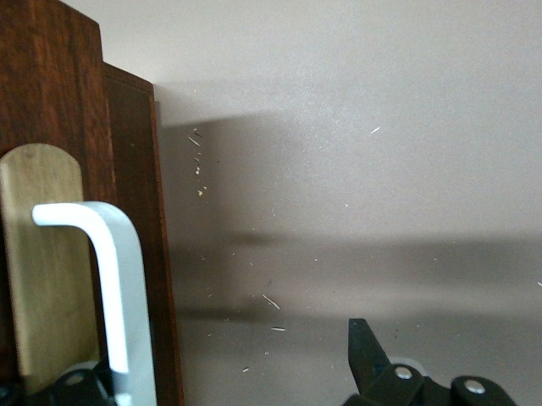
- Which one is farther, camera-wise: the point at (273, 145) or the handle at (109, 287)?
[1] the point at (273, 145) [2] the handle at (109, 287)
- 1
- How far is the point at (360, 163) away from the point at (337, 262)?
[1] 0.076 metres [2] 0.035 metres
- 1
- Hey, which is nearer the camera, the point at (5, 140) or the point at (184, 178)?
[1] the point at (184, 178) [2] the point at (5, 140)
- 2
- I'd like the distance from the camera to the point at (337, 262).
[1] 0.251 metres [2] 0.149 metres
- 1
- Along the optical axis, what's the offset from the point at (360, 163) to the point at (190, 123)?
[1] 0.063 metres [2] 0.022 metres [3] 0.038 metres [4] 0.105 metres
- 3
- Compute the depth of the point at (148, 99) in camera coordinates.
[1] 0.280 metres [2] 0.457 metres [3] 0.745 metres [4] 0.172 metres
- 1
- Work out how far the handle at (109, 287) is from the point at (273, 145).
[1] 0.114 metres [2] 0.179 metres
- 2
- Between the point at (184, 178) and the point at (190, 123), what's the distance?
[1] 0.088 metres [2] 0.047 metres [3] 0.025 metres [4] 0.014 metres
- 2
